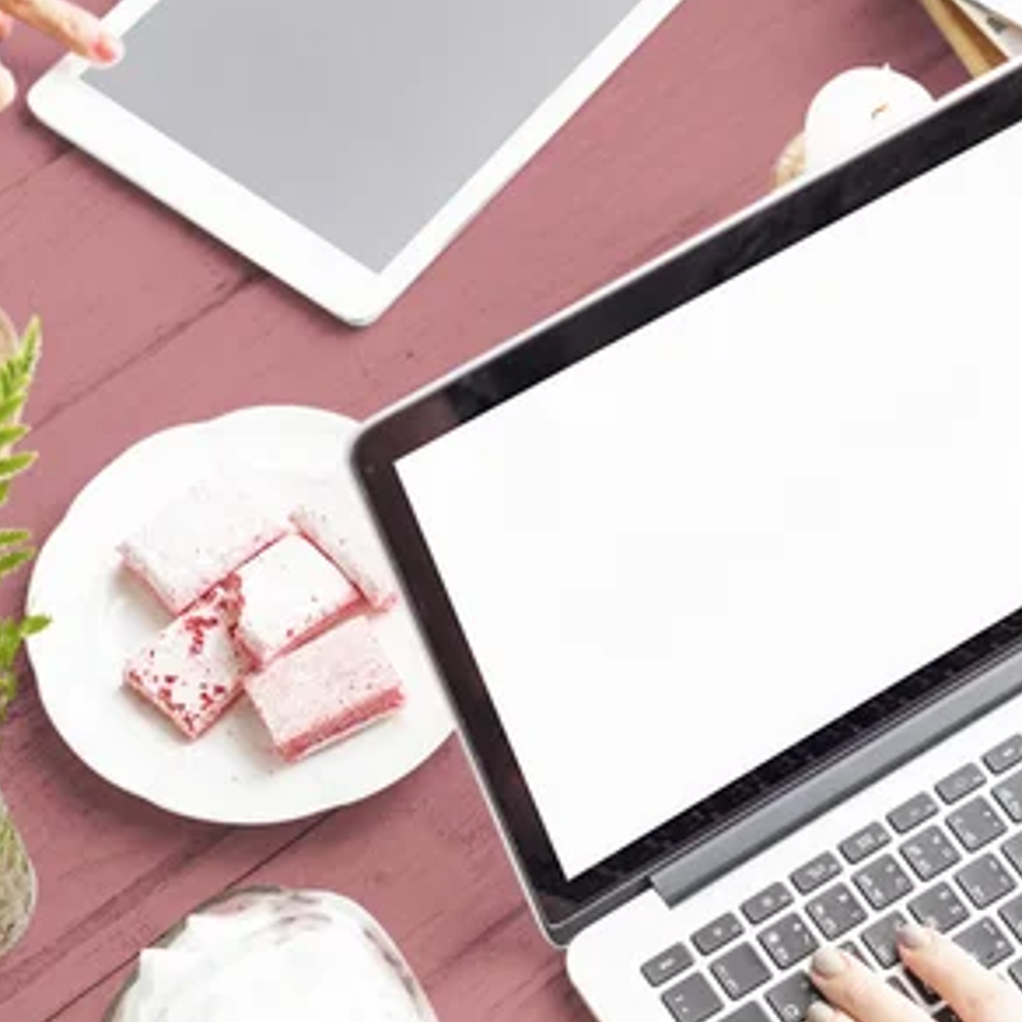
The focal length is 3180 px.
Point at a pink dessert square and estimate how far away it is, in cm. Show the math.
Location: (201, 540)
Endpoints: (138, 575), (267, 505)
Span in pixels = sqrt((267 - 138)^2 + (575 - 505)^2) = 147 px
Physical span: about 5.3 cm
Distance = focal length * physical span / span in pixels = 3180 * 5.3 / 147 = 114.7 cm
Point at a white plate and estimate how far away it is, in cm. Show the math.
Location: (134, 617)
Endpoints: (124, 453), (285, 820)
Span in pixels = sqrt((285 - 124)^2 + (820 - 453)^2) = 401 px
Physical span: about 14.4 cm
Distance = focal length * physical span / span in pixels = 3180 * 14.4 / 401 = 114.2 cm
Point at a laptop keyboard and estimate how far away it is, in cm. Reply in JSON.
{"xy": [1016, 869], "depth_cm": 112.2}
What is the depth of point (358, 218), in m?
1.228
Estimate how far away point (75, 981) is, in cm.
111.4
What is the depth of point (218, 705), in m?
1.134
